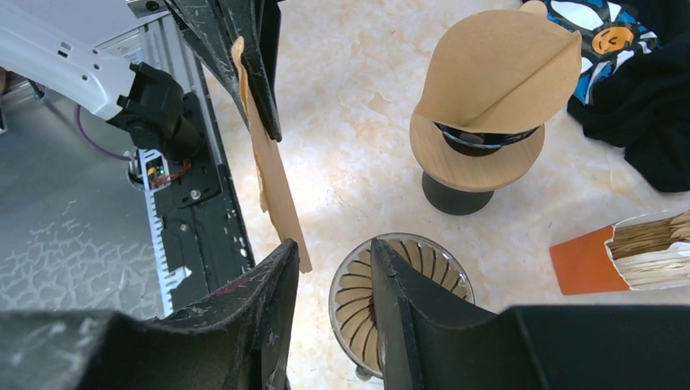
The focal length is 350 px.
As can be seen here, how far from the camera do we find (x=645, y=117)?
38.9 cm

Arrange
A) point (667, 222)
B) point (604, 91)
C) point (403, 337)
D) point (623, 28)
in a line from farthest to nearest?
1. point (623, 28)
2. point (604, 91)
3. point (667, 222)
4. point (403, 337)

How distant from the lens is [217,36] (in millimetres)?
133

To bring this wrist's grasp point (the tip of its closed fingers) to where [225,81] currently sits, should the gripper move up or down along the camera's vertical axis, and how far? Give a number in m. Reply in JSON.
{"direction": "up", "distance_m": 0.069}

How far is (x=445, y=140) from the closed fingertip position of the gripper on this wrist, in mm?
213

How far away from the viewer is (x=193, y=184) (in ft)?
1.711

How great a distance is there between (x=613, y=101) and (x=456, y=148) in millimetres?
231

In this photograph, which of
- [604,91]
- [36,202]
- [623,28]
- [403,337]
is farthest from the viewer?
[36,202]

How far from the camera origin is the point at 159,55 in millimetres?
637

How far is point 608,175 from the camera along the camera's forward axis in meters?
0.428

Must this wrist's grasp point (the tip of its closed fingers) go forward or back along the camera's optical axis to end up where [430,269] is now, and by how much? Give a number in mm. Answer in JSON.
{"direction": "forward", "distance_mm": 142}

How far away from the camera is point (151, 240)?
0.506 m

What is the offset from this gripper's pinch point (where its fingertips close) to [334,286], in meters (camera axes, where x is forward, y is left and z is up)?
(0.131, 0.005, -0.050)

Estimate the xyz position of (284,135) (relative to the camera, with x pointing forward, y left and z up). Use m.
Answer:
(0.533, 0.092, 0.094)

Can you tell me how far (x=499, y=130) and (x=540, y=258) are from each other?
237 mm

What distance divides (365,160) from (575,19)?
13.37 inches

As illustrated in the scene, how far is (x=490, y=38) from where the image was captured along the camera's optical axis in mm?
261

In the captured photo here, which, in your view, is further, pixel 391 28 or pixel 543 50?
pixel 391 28

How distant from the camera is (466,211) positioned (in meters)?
0.435

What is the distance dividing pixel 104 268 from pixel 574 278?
601mm

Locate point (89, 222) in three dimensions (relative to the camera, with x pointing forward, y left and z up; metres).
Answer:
(0.536, 0.394, -0.038)

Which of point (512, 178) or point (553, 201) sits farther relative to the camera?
point (553, 201)

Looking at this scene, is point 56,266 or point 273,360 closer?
point 273,360

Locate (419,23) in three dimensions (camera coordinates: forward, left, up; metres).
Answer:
(0.559, -0.119, 0.279)

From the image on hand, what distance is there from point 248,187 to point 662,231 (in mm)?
471

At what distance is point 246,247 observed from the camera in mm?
486

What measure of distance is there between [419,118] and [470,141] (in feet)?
0.271
